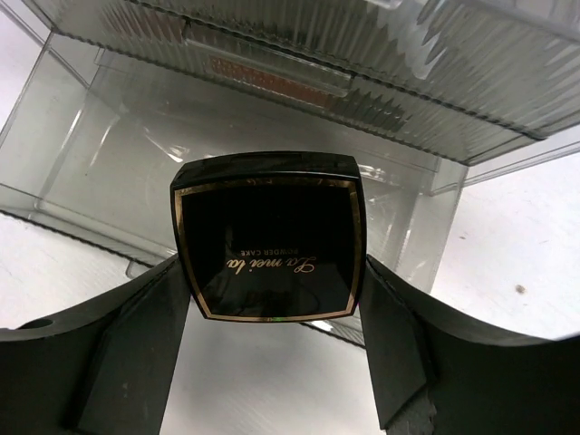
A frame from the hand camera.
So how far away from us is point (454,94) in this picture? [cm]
13.1cm.

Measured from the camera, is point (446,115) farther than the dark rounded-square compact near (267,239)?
Yes.

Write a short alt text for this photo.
Gripper holding a black compact over a clear drawer

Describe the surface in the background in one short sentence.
The background is a plain, whitish surface with a few small marks.

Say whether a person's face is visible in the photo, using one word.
No

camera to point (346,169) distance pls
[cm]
11.8cm.

